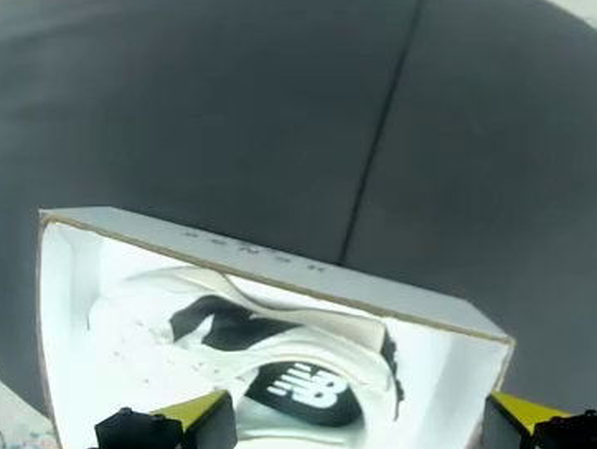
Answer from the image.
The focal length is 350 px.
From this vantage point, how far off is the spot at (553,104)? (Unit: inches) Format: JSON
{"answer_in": 10.2}
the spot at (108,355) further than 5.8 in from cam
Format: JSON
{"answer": true}
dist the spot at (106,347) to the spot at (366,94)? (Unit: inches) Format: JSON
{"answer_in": 12.7}
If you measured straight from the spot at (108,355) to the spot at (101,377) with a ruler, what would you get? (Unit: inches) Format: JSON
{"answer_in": 1.7}
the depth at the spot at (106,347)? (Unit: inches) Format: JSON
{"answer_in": 10.6}
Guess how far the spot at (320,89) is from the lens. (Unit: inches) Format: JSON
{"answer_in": 11.7}
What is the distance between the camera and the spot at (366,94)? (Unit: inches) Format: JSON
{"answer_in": 11.4}
